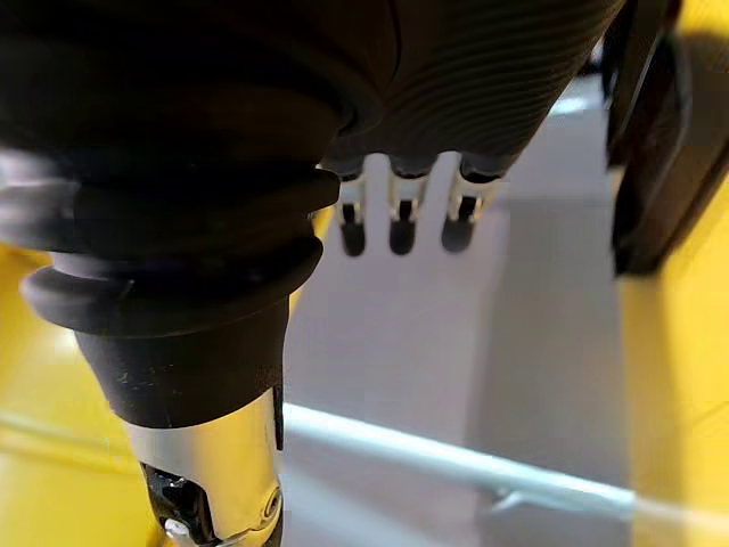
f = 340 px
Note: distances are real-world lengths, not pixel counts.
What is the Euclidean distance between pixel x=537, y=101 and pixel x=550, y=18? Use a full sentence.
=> The actual distance between pixel x=537, y=101 and pixel x=550, y=18 is close to 0.7 in.
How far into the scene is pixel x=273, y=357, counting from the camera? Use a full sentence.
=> Pixel x=273, y=357 appears at a camera distance of 3.0 in.
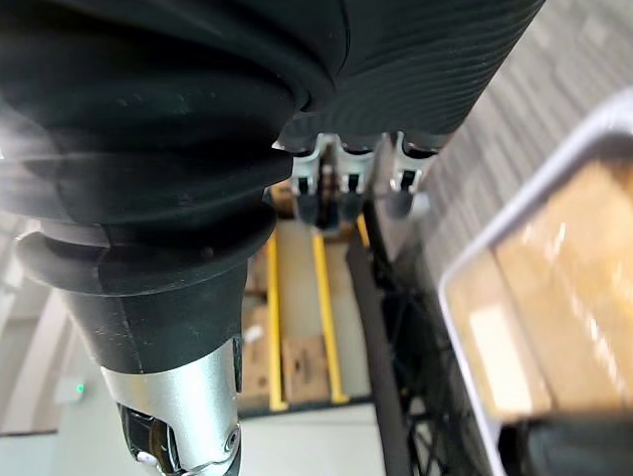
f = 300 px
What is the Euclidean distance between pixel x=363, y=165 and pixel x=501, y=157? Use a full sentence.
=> The actual distance between pixel x=363, y=165 and pixel x=501, y=157 is close to 44.1 in.
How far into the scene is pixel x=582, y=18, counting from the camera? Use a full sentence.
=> Pixel x=582, y=18 appears at a camera distance of 28.9 in.
